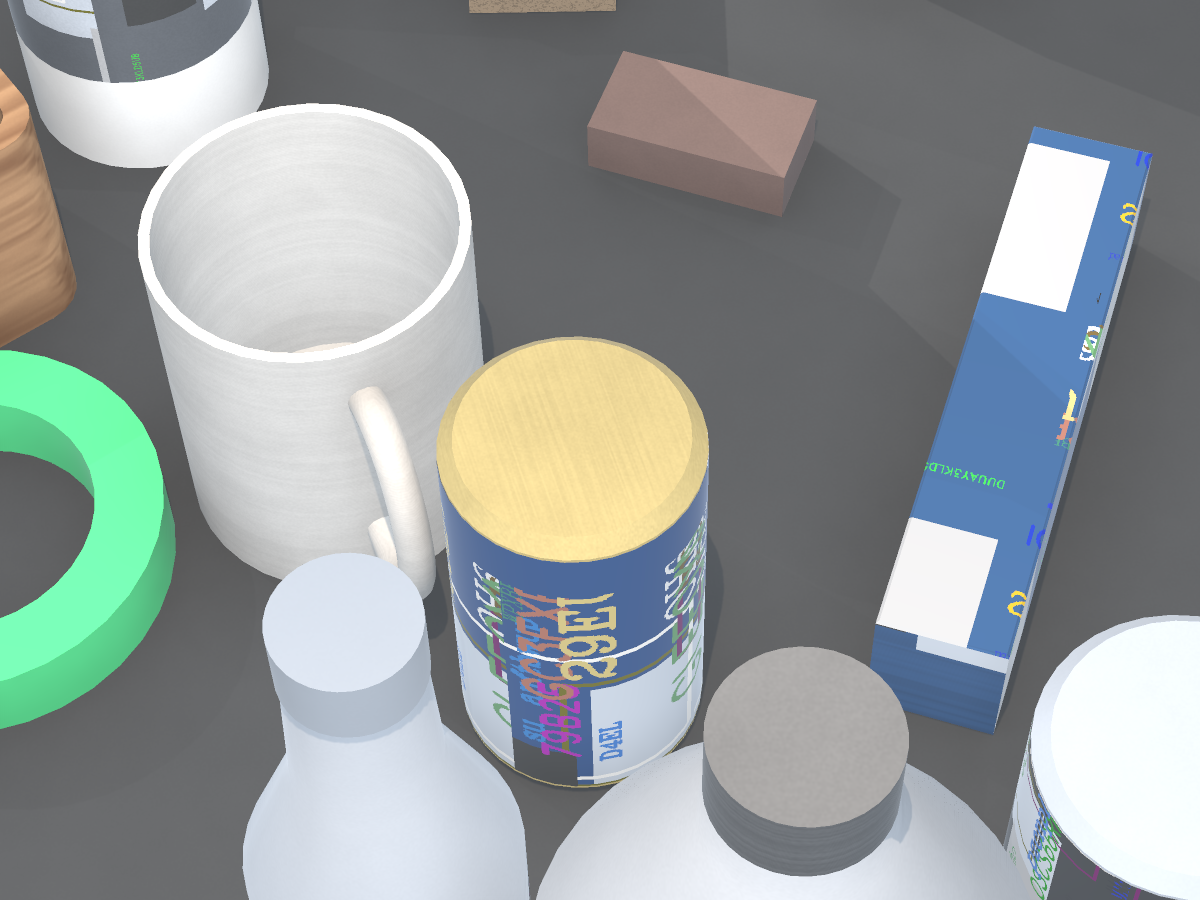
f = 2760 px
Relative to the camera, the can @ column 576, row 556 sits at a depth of 64.9 cm.
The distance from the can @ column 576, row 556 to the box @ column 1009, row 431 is 16.5 cm.
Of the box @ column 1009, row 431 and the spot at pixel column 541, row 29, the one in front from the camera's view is the box @ column 1009, row 431.
